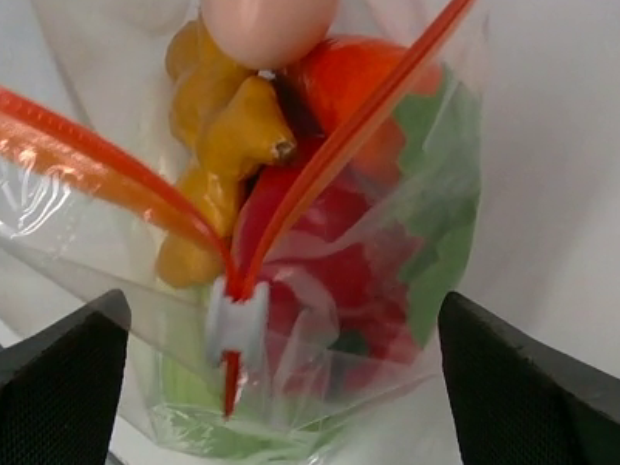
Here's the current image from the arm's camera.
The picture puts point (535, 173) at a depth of 32 centimetres.
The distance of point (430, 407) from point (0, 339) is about 29 centimetres.
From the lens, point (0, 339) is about 40 centimetres away.
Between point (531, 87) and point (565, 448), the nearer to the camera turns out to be point (565, 448).
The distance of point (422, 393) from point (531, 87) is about 17 centimetres.
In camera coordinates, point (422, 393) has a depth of 29 centimetres.
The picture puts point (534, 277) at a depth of 30 centimetres.
